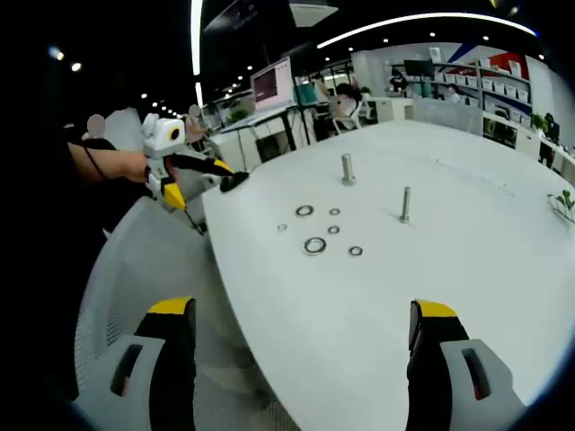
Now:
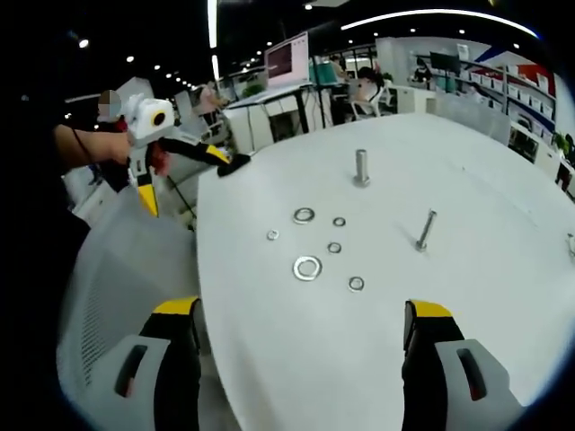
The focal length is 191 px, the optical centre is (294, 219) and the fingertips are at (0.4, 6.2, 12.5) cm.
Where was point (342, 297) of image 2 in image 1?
[346, 263]
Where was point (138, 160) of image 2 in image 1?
[158, 168]
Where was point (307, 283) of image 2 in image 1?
[315, 256]
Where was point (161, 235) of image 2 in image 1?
[176, 239]
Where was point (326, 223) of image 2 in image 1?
[324, 213]
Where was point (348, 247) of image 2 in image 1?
[344, 227]
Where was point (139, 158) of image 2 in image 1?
[159, 167]
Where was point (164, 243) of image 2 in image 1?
[179, 246]
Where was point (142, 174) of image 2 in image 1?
[165, 177]
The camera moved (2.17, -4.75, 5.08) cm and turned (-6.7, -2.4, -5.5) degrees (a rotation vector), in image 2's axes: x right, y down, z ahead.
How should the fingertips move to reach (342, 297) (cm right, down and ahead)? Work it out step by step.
Match in image 1: (346, 263)
Lens distortion: too large to triangulate
Depth ≈ 18.3 cm
Right of the camera ≈ 5.0 cm
Down from the camera ≈ 8.1 cm
Offset = (right, down, depth) - fingertips = (5.0, 8.1, 18.3) - (0.4, 6.2, 12.5) = (4.6, 1.9, 5.8) cm
Between the fingers? no
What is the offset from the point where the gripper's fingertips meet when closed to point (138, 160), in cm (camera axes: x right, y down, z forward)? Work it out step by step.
Match in image 1: (158, 168)
Lens distortion: too large to triangulate
Depth ≈ 17.9 cm
Right of the camera ≈ -20.4 cm
Down from the camera ≈ -7.8 cm
Offset = (right, down, depth) - fingertips = (-20.4, -7.8, 17.9) - (0.4, 6.2, 12.5) = (-20.8, -14.0, 5.4) cm
Between the fingers? no
